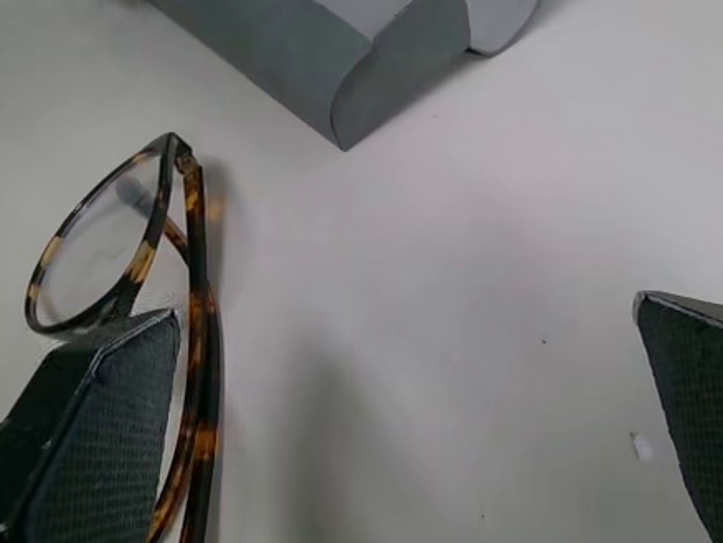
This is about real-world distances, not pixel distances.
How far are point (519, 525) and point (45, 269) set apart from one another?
13.2 cm

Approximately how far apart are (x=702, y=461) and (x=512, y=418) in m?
0.060

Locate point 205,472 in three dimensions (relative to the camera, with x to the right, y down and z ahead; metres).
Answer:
(-0.033, 0.042, 0.132)

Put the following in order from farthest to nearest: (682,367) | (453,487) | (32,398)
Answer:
(453,487)
(682,367)
(32,398)

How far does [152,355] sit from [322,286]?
0.081 m

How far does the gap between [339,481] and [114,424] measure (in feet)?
0.239

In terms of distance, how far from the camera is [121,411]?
75 millimetres

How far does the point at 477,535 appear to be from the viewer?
0.128 metres

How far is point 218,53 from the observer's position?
211 millimetres

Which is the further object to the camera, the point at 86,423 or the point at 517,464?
the point at 517,464

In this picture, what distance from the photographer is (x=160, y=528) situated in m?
0.128

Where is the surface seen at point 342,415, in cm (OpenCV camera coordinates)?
(-0.4, 3.2, 14.5)

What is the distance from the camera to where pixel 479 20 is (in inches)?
8.88

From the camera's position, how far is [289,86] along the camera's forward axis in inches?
7.42

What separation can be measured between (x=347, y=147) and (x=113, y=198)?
70mm

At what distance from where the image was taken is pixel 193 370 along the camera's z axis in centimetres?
14.5

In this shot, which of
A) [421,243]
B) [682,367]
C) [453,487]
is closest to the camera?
[682,367]

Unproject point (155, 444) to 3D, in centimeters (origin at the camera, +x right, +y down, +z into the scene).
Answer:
(-2.8, 2.4, 8.8)

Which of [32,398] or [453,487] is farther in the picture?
[453,487]

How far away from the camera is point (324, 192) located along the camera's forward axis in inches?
7.31

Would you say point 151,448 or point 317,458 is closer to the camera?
point 151,448

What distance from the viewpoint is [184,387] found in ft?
0.501

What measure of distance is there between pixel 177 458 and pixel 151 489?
2.01 inches
